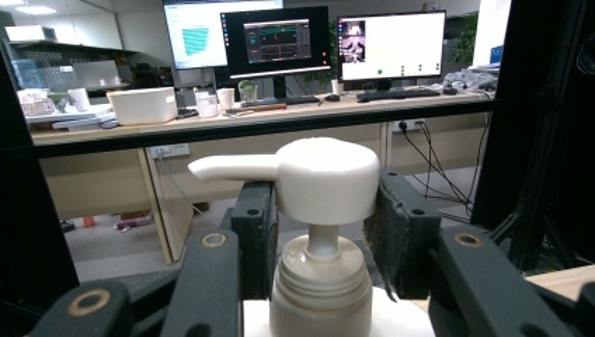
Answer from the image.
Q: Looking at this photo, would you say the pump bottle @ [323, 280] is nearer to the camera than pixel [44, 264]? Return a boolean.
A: True
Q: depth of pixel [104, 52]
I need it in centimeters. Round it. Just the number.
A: 506
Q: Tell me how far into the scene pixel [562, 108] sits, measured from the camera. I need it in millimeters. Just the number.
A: 1070
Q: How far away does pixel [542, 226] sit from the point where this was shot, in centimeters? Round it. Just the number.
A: 125
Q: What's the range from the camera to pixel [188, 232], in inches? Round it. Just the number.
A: 71
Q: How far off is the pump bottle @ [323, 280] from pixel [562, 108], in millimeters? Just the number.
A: 1377
